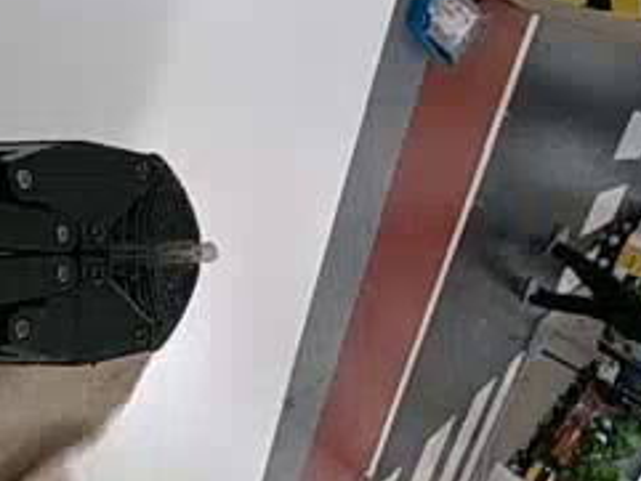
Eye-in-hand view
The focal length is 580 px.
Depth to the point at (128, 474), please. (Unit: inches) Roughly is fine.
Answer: About 18 inches
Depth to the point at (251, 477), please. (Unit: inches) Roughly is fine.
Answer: About 24 inches
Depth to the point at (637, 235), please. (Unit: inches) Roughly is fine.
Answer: About 310 inches
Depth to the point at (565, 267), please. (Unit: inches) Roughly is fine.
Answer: About 254 inches
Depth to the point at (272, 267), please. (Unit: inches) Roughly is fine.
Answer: About 19 inches
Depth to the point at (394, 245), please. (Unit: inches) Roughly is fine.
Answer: About 102 inches
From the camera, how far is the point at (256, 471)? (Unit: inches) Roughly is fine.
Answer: About 24 inches
